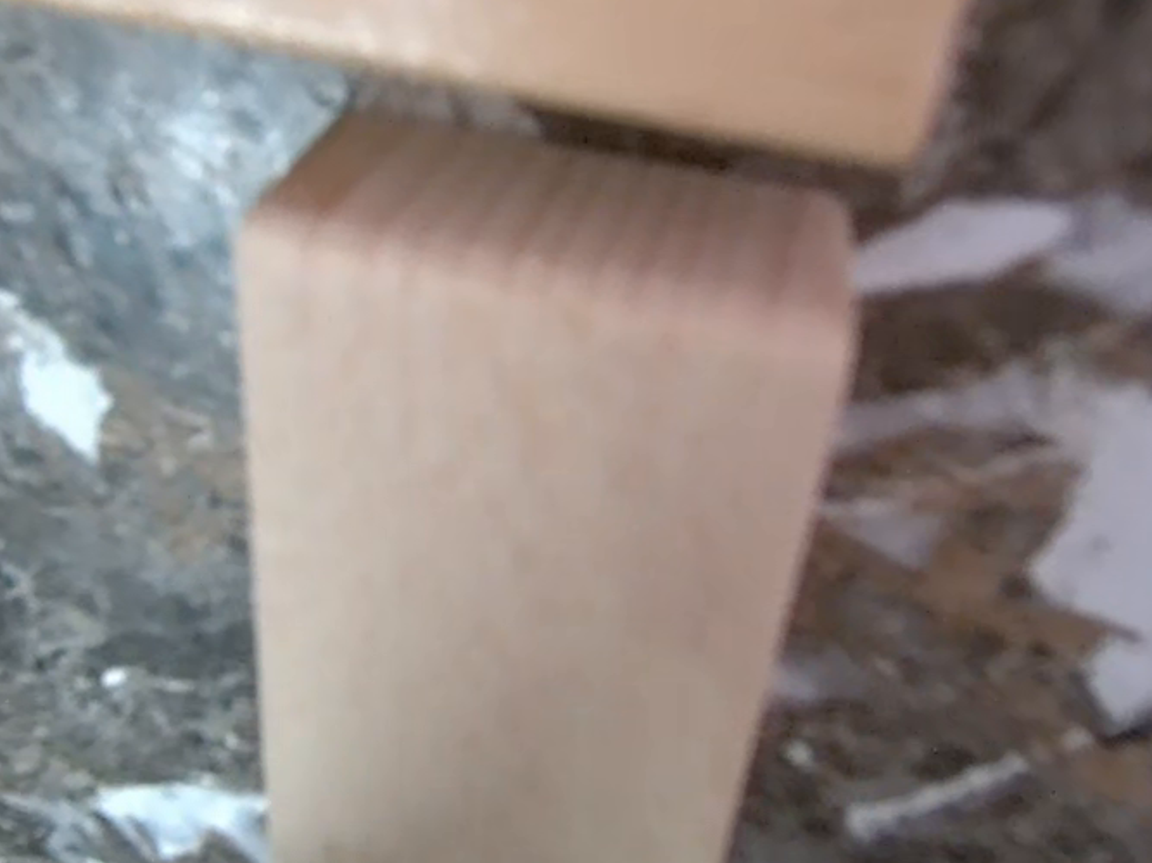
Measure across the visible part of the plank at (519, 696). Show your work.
Real span ≈ 2.8 cm
Edge pixels: (260, 645), (751, 743)
Span in pixels = √((751 - 260)² + (743 - 645)²) = 501 px
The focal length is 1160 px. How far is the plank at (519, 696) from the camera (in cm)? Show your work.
Distance from the camera = focal length × real span / span in pixels = 1160 × 2.8 / 501 = 6.5 cm
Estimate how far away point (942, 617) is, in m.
0.074
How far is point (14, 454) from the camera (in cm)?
8.9
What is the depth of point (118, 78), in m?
0.070
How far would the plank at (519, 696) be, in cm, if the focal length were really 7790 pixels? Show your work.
Distance from the camera = focal length × real span / span in pixels = 7790 × 2.8 / 501 = 43.5 cm
